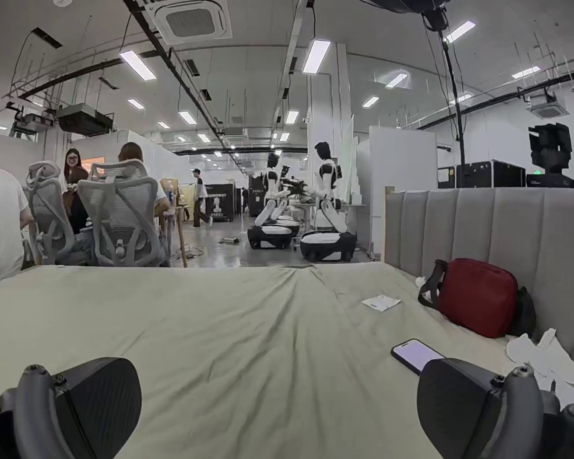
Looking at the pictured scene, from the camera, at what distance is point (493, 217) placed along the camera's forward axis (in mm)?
527

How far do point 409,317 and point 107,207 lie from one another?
1.527 m

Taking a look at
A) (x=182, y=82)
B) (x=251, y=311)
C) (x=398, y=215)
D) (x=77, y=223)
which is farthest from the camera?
(x=182, y=82)

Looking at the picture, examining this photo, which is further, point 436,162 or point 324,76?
point 324,76

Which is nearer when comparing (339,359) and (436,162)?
(339,359)

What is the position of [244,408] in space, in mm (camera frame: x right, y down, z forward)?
(-62, 268, 307)

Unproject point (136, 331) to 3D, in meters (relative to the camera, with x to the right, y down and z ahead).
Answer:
(-0.364, 0.244, 0.498)

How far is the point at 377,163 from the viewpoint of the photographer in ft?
9.899

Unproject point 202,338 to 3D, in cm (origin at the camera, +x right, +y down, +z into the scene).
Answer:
(-18.9, 24.4, 50.4)

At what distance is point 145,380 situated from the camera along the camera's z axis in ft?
1.102

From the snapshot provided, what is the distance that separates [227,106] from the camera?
7.033m

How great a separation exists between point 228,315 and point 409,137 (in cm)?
323.9

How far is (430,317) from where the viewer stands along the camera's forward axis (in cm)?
57.3

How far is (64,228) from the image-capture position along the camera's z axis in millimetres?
1338

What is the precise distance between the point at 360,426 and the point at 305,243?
283.3 cm

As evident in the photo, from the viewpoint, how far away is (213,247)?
4121mm

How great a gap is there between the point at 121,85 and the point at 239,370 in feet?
26.388

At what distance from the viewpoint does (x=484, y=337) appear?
429 mm

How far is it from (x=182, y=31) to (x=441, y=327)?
4063 millimetres

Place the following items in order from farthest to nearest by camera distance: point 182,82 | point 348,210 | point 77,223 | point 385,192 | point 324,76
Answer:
point 324,76, point 182,82, point 348,210, point 77,223, point 385,192

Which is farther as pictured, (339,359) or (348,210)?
(348,210)

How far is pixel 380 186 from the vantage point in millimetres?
3056

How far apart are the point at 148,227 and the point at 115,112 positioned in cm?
696.2
